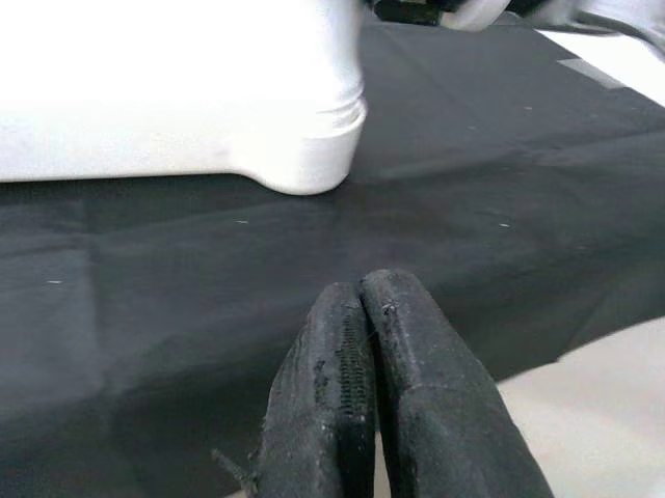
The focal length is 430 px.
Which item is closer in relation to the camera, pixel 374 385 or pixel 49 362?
pixel 374 385

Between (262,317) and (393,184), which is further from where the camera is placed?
(393,184)

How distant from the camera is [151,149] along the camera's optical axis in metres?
0.20

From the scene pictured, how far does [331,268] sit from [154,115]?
0.11 meters

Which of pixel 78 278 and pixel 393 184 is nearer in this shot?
pixel 78 278

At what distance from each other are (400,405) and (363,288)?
29 millimetres

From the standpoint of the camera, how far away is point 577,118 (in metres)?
0.35

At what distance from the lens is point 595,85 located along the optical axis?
1.333ft

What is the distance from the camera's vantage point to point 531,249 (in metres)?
0.23

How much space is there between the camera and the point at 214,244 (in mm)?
194

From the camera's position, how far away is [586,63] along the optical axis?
44.2cm

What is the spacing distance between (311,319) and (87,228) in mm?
152

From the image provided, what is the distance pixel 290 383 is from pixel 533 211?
0.23 m

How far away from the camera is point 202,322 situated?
166 millimetres

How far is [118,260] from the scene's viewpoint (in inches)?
7.08

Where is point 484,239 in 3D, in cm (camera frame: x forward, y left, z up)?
(22.9, -7.9, 0.5)

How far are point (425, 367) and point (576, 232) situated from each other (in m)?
0.22

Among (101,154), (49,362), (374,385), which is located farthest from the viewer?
(101,154)

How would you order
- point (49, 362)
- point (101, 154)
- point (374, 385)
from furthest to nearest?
point (101, 154) > point (49, 362) > point (374, 385)

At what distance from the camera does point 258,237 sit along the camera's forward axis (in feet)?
0.66

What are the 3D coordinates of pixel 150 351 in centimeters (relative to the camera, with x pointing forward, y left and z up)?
(15.5, 6.8, -3.7)

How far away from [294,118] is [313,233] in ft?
0.18

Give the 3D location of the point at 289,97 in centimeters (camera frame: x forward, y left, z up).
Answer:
(19.7, 2.2, 7.1)
